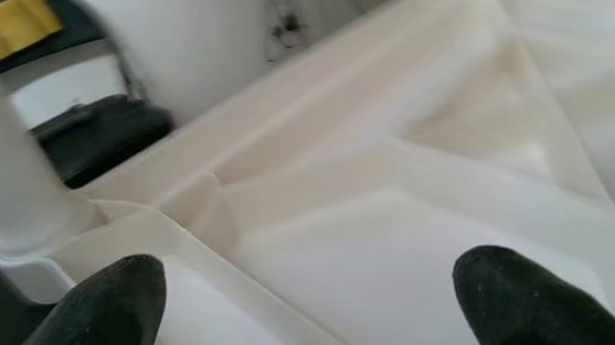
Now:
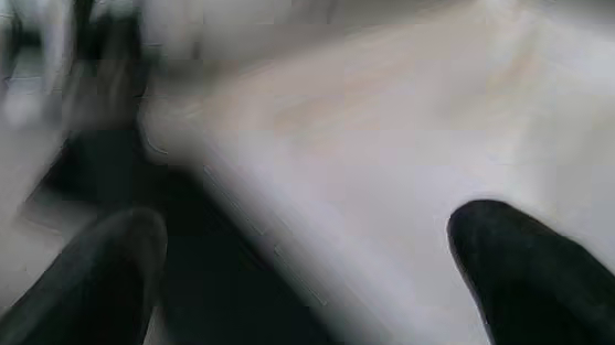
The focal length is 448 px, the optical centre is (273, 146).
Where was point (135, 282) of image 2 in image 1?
on the gripper
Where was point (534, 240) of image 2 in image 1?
on the gripper
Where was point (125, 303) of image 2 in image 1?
on the gripper
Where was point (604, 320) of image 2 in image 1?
on the gripper
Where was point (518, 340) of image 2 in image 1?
on the gripper
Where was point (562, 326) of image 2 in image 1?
on the gripper
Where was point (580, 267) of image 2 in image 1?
on the gripper
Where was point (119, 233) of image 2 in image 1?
on the gripper
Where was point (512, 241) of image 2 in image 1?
on the gripper
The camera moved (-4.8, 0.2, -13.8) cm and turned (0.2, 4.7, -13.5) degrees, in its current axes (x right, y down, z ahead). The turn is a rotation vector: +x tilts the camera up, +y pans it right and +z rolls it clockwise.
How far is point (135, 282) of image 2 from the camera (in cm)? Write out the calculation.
Match in image 1: it moves with the camera, so can't triangulate
Depth by eye: about 8.2 cm
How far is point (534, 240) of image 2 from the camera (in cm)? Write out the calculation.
Match in image 1: it moves with the camera, so can't triangulate
Depth by eye: about 7.6 cm
